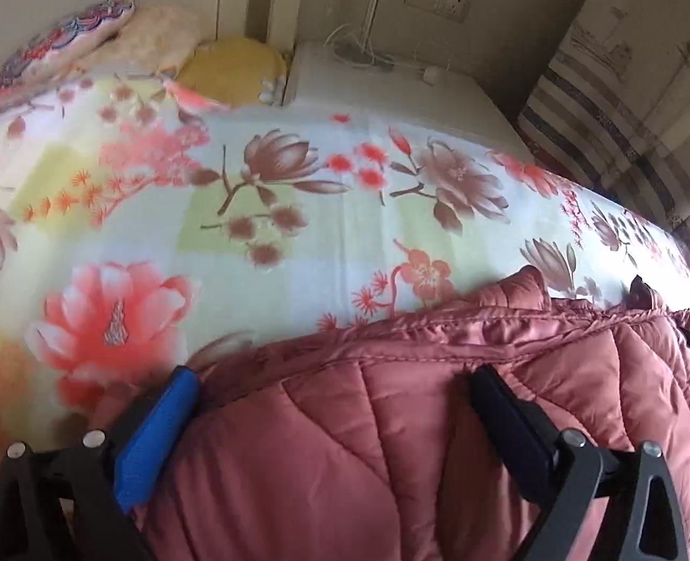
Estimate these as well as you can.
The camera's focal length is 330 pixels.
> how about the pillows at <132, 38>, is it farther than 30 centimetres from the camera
yes
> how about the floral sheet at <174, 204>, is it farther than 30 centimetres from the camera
no
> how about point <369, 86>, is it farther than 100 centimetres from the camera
no
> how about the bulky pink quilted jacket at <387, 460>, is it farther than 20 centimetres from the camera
no
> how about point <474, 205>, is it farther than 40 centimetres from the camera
no
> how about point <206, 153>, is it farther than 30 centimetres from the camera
no
